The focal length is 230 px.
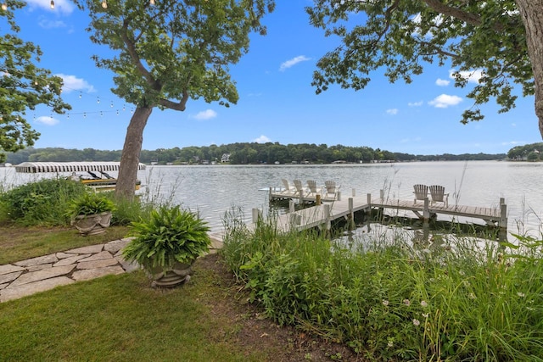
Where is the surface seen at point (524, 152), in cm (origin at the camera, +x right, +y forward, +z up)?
(5562, 5131, 634)

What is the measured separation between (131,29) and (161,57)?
3.71 feet

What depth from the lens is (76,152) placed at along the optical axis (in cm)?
3425

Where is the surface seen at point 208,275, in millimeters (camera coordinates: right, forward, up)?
(-793, 2930, -1181)

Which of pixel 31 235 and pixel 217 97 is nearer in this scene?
pixel 31 235

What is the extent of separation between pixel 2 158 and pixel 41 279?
864cm

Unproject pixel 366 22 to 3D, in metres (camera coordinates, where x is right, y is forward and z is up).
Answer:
(2.47, 6.10, 4.14)

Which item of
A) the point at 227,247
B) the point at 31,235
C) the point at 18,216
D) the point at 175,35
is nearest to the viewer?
the point at 227,247

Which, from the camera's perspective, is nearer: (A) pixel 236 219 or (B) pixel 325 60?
(A) pixel 236 219

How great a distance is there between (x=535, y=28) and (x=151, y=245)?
3828 mm

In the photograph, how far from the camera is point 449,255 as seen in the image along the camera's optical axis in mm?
2242

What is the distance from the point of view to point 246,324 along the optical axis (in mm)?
2092

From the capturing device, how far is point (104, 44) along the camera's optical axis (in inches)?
266

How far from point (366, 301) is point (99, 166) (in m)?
19.6

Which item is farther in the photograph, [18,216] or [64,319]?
[18,216]

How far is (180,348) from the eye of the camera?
5.78 ft

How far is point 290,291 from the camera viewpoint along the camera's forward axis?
212 centimetres

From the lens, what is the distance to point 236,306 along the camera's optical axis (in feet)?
7.70

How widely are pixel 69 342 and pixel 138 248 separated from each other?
2.82 ft

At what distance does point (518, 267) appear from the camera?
5.15 ft

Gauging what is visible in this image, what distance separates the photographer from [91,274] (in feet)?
9.59

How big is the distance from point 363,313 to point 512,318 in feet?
2.91

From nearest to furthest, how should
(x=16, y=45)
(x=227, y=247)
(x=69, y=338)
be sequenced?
(x=69, y=338)
(x=227, y=247)
(x=16, y=45)
